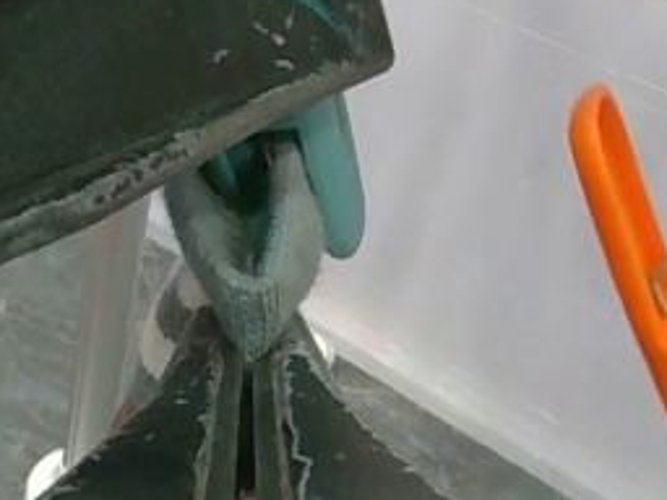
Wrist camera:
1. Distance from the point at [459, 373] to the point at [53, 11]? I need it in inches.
About 24.3 inches.
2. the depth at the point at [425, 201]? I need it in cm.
About 67.6 centimetres.
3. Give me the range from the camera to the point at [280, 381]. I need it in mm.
About 112 millimetres.
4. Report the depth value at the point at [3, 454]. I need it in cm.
About 60.1 centimetres.
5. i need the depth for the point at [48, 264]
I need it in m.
About 0.730 metres.
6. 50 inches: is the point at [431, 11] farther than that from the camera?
No.
